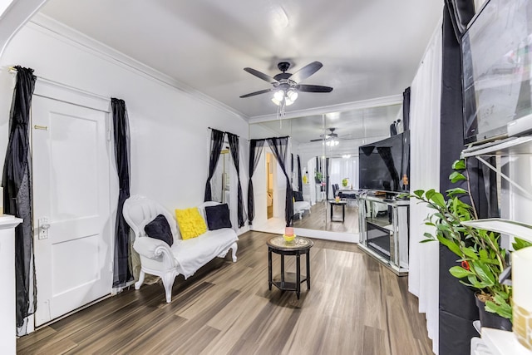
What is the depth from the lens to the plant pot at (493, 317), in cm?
95.8
